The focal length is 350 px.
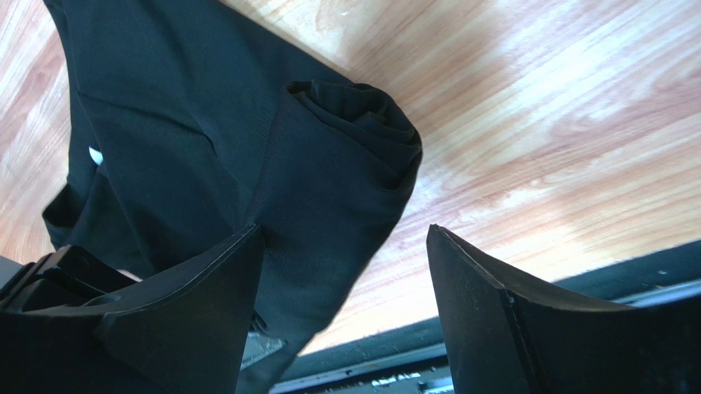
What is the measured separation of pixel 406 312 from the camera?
227mm

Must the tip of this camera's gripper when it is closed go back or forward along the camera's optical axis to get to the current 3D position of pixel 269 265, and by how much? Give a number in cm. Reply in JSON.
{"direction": "forward", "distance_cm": 2.2}

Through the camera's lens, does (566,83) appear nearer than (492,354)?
No

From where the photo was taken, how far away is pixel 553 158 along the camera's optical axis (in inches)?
6.37

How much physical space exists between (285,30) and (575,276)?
0.639ft

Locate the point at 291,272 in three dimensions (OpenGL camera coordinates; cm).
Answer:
(-2.7, -3.7, -17.1)

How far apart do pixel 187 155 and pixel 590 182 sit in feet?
0.715

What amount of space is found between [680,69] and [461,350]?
0.137 meters

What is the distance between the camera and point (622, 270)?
6.96 inches

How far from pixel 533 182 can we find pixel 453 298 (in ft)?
0.289

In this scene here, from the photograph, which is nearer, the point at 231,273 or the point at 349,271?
the point at 231,273

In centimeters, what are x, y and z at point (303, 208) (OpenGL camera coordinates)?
(-1.9, -0.6, -15.9)

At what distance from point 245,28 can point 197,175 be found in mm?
94

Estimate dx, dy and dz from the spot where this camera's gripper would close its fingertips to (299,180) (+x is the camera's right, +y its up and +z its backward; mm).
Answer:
(-20, 24, -6)

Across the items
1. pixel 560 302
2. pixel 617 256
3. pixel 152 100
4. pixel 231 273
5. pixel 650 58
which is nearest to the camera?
pixel 560 302

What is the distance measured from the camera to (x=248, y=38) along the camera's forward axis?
176mm

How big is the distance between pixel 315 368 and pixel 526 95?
0.257 meters

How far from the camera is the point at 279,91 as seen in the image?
0.181m

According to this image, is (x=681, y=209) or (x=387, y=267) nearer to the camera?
(x=681, y=209)

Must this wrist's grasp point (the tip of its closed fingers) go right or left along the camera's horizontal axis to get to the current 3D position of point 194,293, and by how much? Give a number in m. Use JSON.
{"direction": "left", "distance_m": 0.036}

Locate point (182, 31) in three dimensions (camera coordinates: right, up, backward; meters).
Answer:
(-0.086, 0.087, -0.185)

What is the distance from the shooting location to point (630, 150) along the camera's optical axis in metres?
0.151

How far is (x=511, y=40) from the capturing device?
147 mm

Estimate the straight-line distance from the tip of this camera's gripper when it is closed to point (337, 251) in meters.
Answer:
0.019

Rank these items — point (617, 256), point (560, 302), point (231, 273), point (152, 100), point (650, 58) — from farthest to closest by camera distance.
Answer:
point (152, 100) → point (617, 256) → point (650, 58) → point (231, 273) → point (560, 302)

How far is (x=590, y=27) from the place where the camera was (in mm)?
137

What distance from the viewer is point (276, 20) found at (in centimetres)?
17.2
